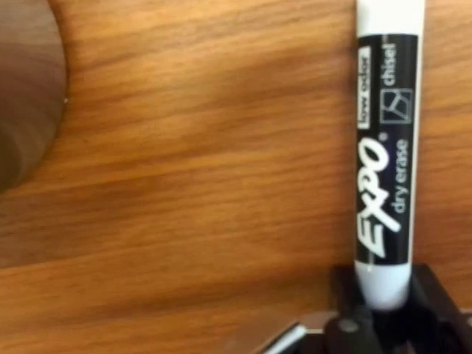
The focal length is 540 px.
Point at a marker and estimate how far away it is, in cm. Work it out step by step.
Location: (387, 152)
Endpoints: (356, 141), (417, 143)
Apparent span = √((417 − 356)² + (143 − 141)²) = 61 px
Physical span ≈ 1.6 cm
Depth = focal length × physical span / apparent span = 540 × 1.6 / 61 = 14.2 cm
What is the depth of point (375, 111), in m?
0.138
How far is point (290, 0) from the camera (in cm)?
16.0
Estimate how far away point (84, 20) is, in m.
0.167
